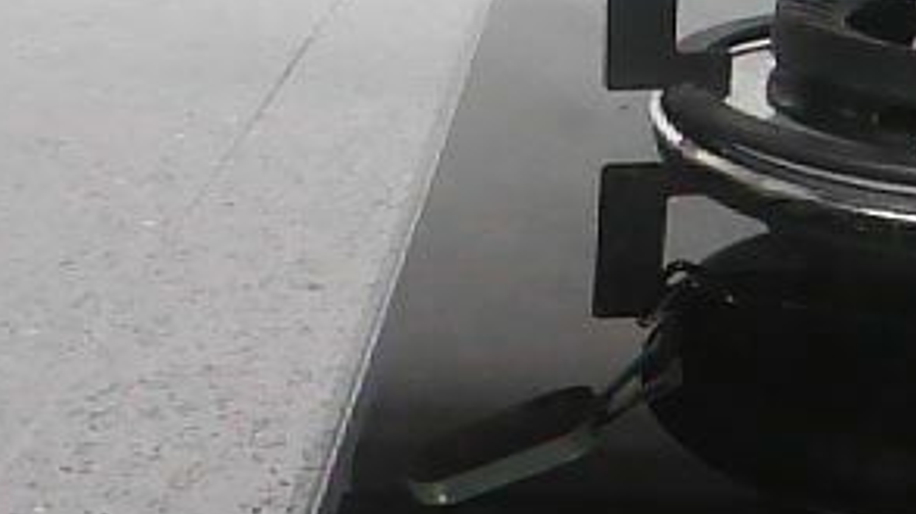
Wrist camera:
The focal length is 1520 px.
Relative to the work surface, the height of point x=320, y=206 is 0.0 cm.
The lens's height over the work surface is 14.4 cm.
